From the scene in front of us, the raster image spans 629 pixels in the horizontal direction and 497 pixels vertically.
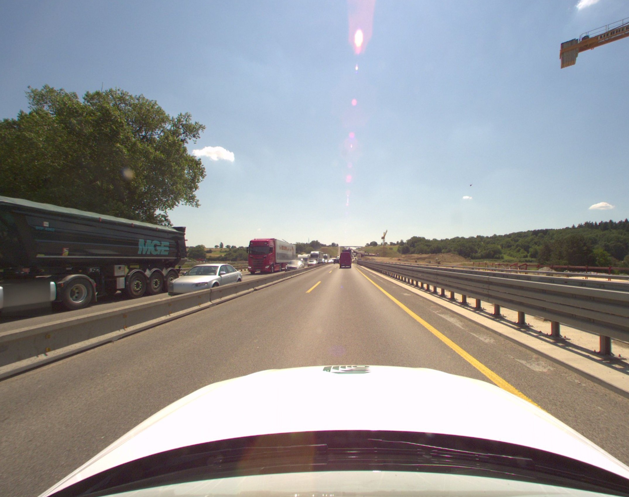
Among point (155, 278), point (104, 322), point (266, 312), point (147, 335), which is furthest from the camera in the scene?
point (155, 278)

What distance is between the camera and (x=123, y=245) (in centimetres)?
1216

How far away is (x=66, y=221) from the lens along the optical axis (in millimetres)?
9797

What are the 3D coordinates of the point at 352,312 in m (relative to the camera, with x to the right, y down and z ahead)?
(1.15, 1.85, 8.15)

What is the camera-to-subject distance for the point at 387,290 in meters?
13.4

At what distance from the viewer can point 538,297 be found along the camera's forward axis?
15.8 ft

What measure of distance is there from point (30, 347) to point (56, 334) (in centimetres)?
35

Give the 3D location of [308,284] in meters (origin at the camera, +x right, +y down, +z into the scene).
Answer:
(-0.23, 2.25, 18.13)

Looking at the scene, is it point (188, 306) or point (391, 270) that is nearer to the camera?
point (188, 306)

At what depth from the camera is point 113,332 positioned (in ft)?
19.5

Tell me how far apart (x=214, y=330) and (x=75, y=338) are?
226 cm

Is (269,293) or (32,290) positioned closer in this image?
(32,290)

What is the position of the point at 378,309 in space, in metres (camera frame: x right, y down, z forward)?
(2.01, 1.85, 8.53)

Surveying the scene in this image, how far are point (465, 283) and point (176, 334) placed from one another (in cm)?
757

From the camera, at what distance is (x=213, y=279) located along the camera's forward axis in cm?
1229

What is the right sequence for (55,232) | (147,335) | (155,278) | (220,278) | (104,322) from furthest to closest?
(155,278)
(220,278)
(55,232)
(147,335)
(104,322)

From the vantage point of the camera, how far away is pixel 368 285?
53.8ft

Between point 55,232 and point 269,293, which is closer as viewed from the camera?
point 55,232

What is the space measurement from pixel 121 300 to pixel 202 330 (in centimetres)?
791

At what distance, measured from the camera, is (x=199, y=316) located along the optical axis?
8.32 meters

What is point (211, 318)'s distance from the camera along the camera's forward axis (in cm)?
789

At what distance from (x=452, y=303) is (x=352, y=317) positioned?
12.4 feet

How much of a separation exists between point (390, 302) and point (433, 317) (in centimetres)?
272
